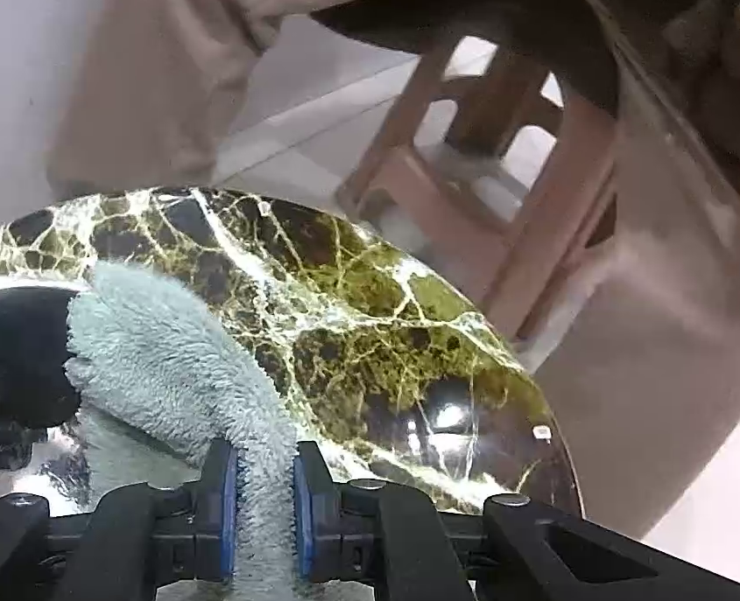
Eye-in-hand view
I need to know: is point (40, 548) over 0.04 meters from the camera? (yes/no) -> Yes
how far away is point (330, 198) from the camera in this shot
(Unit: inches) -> Roughly 40.0 inches.
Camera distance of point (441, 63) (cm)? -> The camera is 79.1 centimeters from point (441, 63).
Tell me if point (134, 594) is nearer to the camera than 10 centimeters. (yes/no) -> Yes
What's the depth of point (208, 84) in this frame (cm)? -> It's roughly 64.5 centimeters from the lens.
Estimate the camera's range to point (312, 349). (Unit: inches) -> The camera is 10.0 inches from point (312, 349).
